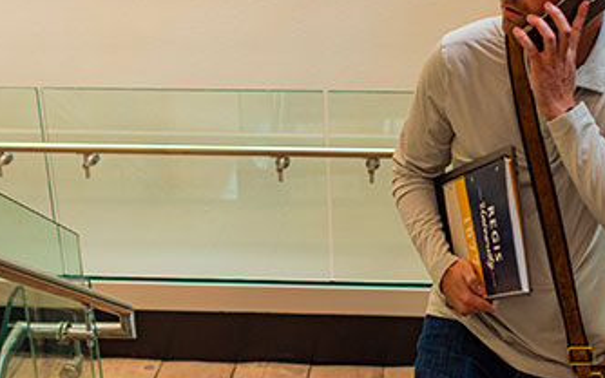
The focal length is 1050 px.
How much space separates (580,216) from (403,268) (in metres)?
2.67

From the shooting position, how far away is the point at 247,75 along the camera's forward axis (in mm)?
5630

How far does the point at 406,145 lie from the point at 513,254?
1.21 ft

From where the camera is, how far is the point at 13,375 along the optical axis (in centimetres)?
266

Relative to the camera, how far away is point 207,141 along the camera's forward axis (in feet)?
15.4

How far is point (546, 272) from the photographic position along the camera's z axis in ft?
6.81

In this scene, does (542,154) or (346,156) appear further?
(346,156)

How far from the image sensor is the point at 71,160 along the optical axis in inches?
188

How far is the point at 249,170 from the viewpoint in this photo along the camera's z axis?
15.3 feet

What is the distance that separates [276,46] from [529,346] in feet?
12.0

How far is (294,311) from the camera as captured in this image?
16.0 feet

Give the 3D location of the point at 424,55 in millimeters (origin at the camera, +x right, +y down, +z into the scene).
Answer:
(637, -700, 5460)

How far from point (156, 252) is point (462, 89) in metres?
3.01

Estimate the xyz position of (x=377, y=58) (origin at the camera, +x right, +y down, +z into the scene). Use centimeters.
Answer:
(39, -68, 550)

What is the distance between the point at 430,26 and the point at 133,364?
2.22m

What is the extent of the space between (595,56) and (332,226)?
2.78 metres

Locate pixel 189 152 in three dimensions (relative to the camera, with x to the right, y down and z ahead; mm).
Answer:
(-491, -159, 4649)

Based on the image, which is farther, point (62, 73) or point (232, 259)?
point (62, 73)

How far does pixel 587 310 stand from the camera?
2.09m

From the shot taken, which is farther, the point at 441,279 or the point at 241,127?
the point at 241,127

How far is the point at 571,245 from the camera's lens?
2070 mm

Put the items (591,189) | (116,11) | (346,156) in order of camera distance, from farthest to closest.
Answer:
(116,11) > (346,156) > (591,189)

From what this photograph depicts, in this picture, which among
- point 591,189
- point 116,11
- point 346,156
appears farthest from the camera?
point 116,11
